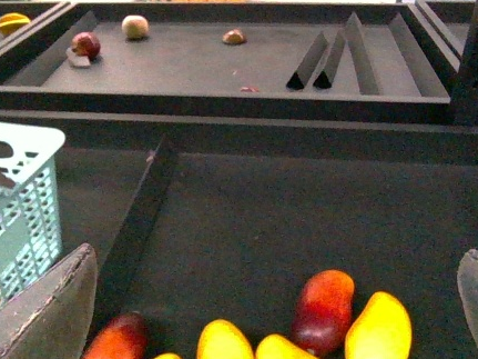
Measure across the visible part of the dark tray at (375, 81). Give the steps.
True size ≈ 112.0 cm
Edges: (10, 51), (446, 64)
Size in the image = √((446 − 10)² + (64 − 51)²) = 436 px
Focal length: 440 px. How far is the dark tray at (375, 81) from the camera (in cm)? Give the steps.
Distance = focal length × true size ÷ size in the image = 440 × 112.0 ÷ 436 = 113.0 cm
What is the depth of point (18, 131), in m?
0.55
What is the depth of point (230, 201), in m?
0.76
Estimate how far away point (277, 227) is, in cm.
70.6
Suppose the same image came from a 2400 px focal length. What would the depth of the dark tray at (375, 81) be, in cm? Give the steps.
Distance = focal length × true size ÷ size in the image = 2400 × 112.0 ÷ 436 = 616.5 cm
